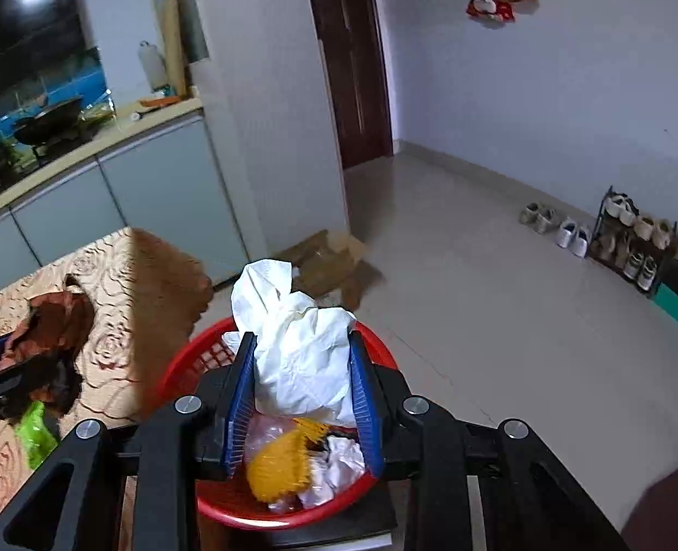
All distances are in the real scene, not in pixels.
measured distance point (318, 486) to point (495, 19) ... 186.3 cm
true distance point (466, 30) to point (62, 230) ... 206.0 cm
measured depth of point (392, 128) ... 221.0 cm
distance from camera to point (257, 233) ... 108.0 cm
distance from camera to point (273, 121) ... 85.0 cm
